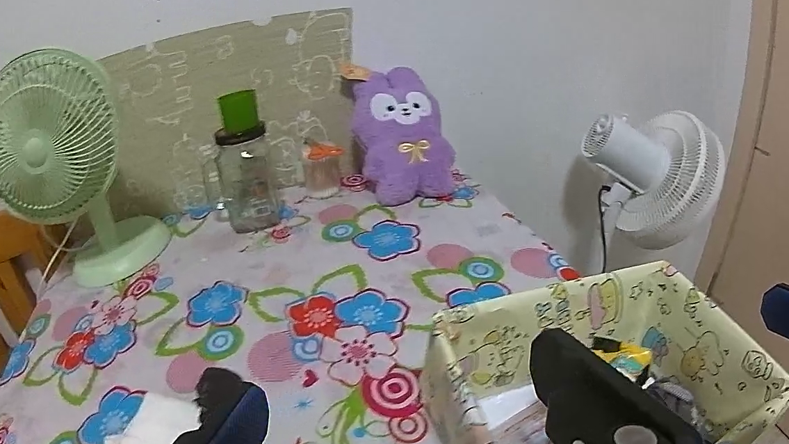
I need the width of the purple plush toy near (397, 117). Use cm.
11.7 cm.
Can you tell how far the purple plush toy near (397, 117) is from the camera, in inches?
23.0 in.
